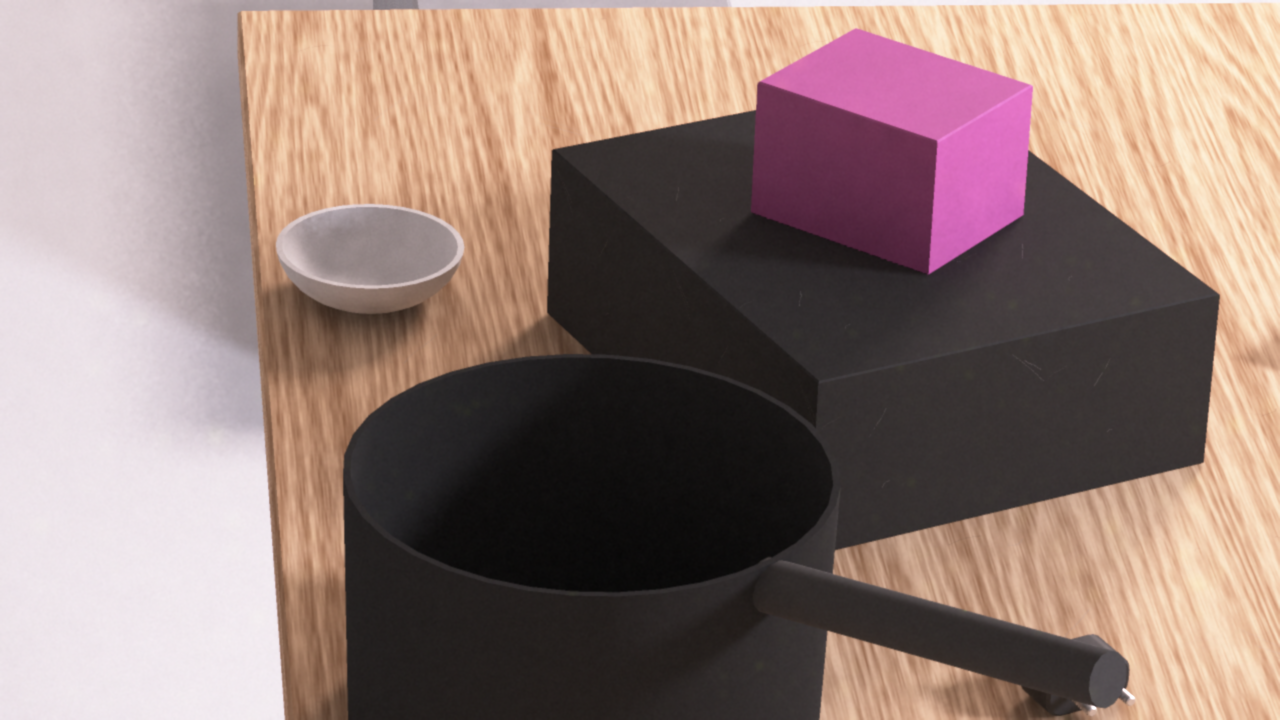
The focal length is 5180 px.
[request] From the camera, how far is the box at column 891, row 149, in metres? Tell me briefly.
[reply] 2.29m.
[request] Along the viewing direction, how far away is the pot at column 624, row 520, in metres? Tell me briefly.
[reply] About 2.20m from the camera.
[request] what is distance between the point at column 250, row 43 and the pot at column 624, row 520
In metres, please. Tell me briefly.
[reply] About 0.60m apart.
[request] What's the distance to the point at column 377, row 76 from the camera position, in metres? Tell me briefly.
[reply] The camera is 2.68m from the point at column 377, row 76.
